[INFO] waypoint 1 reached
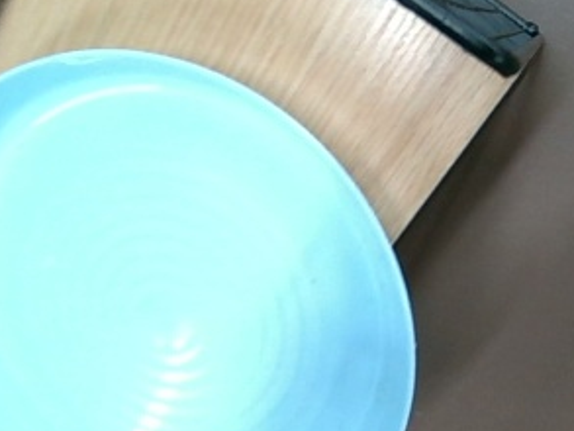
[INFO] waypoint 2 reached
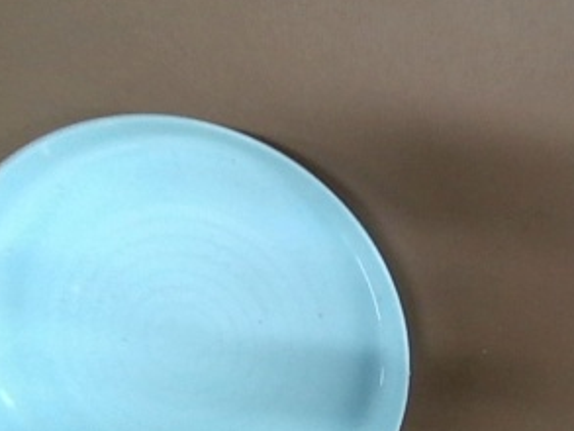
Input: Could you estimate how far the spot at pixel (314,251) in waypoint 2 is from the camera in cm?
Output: approx. 29.2 cm
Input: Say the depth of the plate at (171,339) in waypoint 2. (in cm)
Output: approx. 31.4 cm
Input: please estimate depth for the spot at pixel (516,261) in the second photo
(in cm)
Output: approx. 27.7 cm
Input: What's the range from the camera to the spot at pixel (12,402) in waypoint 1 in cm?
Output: approx. 30.1 cm
